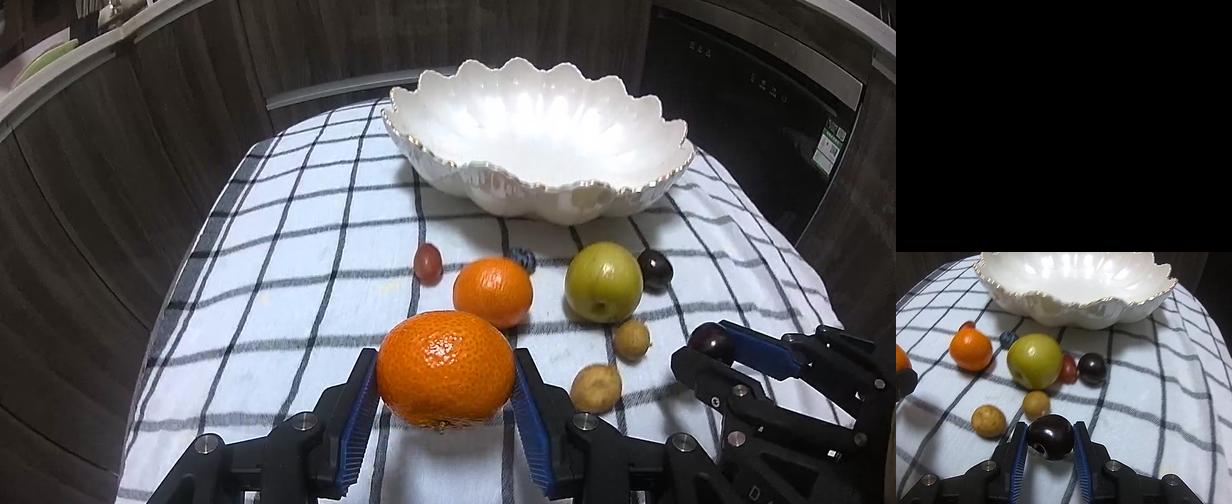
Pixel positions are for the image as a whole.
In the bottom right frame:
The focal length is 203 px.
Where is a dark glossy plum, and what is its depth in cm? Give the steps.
Location: (1050, 437)
Opposite edges: (1033, 421), (1071, 451)
Apparent size = √((1071 − 1033)² + (451 − 421)²) = 48 px
Real size ≈ 2.6 cm
Depth = focal length × real size / apparent size = 203 × 2.6 / 48 = 11.0 cm
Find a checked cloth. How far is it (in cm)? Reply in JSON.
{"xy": [1162, 377], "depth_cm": 18.5}
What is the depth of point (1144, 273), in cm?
27.0
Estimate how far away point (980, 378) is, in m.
0.191
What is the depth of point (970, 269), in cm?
37.0
